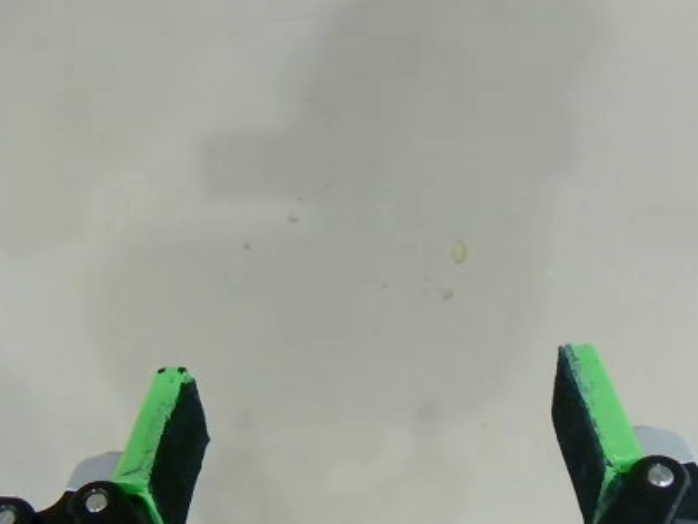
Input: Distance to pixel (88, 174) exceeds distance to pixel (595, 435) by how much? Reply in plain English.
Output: 159 millimeters, approximately.
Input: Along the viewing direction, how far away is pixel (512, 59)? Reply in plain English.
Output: The camera is 247 millimeters from pixel (512, 59).
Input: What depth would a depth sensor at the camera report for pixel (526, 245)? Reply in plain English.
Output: 286 millimeters.
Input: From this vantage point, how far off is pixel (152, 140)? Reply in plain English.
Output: Maybe 259 millimeters.
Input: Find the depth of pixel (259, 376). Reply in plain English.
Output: Close to 317 millimeters.
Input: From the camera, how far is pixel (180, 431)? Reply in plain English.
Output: That's 119 millimeters.
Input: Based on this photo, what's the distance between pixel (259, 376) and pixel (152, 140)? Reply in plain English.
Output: ~131 millimeters
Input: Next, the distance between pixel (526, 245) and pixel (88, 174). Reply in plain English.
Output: ~205 millimeters
